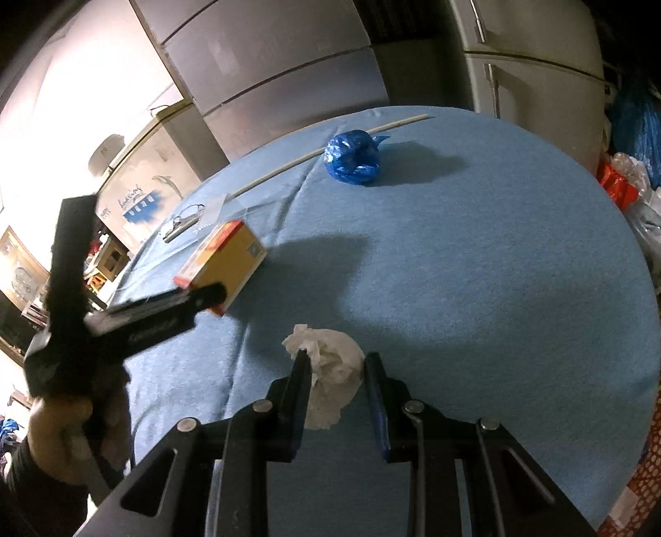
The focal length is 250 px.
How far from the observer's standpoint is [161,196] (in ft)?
3.19

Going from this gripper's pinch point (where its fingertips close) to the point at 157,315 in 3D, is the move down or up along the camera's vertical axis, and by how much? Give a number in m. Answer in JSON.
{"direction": "up", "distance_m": 0.022}

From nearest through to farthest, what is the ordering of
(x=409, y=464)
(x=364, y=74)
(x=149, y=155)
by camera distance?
(x=409, y=464), (x=364, y=74), (x=149, y=155)

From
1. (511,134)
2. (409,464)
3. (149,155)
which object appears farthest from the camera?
(149,155)

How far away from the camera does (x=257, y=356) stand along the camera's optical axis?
0.626ft

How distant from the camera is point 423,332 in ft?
0.52

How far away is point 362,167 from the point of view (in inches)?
9.95

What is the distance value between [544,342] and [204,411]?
258 mm

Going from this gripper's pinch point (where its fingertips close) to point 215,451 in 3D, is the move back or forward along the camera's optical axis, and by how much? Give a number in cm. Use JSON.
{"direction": "back", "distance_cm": 7.0}

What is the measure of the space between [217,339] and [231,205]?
196 mm

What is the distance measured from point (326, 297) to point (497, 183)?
0.22m

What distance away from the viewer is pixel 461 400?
0.405 feet

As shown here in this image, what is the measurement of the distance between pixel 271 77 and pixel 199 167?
555 millimetres

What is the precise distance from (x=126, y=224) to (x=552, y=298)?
183.8cm

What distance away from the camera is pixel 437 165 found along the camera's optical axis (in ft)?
0.87

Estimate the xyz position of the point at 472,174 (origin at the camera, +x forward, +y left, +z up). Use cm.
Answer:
(23.5, -15.6, 13.0)

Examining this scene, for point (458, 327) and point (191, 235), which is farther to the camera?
point (191, 235)

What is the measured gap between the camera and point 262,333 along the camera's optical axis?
7.97 inches

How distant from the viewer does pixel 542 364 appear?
11.2 centimetres

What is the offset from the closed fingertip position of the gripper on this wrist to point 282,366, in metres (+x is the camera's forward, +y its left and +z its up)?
(0.049, 0.039, -0.020)

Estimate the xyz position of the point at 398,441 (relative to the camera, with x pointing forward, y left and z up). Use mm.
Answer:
(62, -18, -43)

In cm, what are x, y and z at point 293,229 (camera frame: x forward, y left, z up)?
(27.5, 4.6, 6.8)

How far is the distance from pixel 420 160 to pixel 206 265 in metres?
0.28

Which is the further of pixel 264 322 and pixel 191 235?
pixel 191 235

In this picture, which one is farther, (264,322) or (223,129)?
(223,129)

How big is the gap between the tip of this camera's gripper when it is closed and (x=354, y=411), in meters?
0.04

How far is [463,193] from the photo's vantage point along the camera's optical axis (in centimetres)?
22.1
